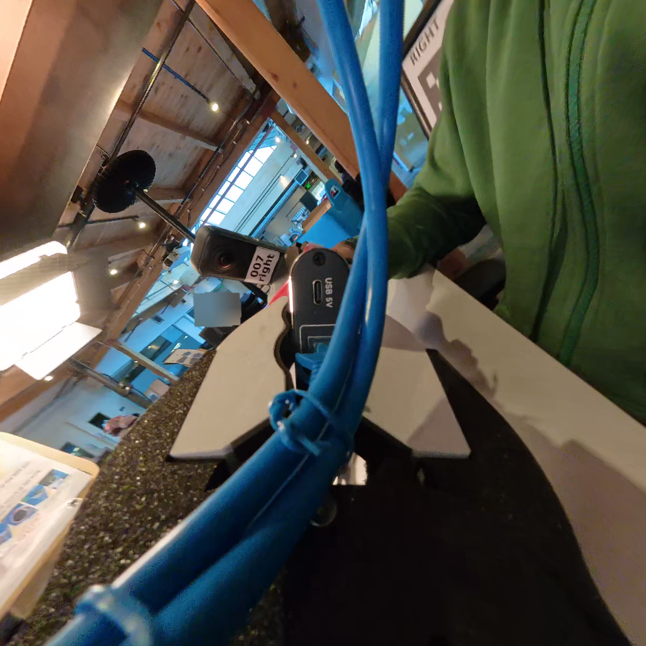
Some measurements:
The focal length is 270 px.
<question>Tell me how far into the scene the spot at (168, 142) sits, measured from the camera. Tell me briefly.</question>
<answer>The depth of the spot at (168, 142) is 170.3 in.</answer>
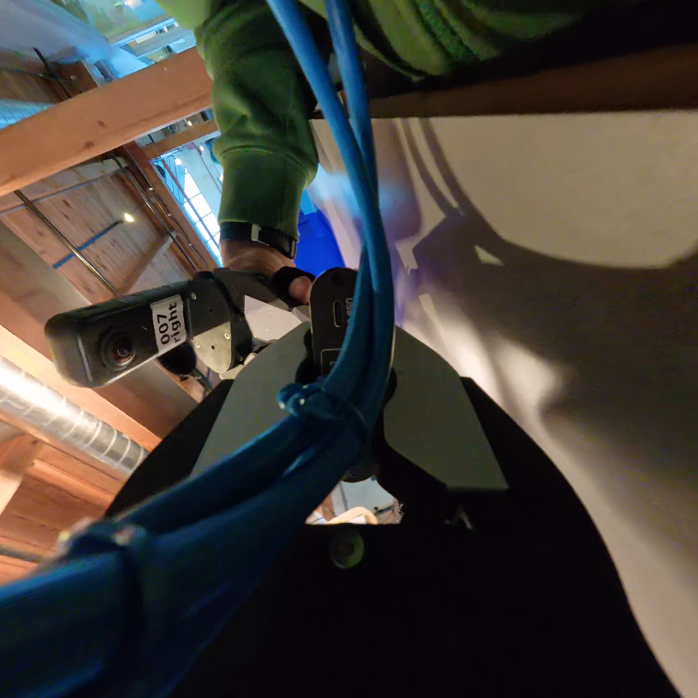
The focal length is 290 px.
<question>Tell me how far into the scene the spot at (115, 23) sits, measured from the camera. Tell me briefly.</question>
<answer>The depth of the spot at (115, 23) is 153.0 in.</answer>
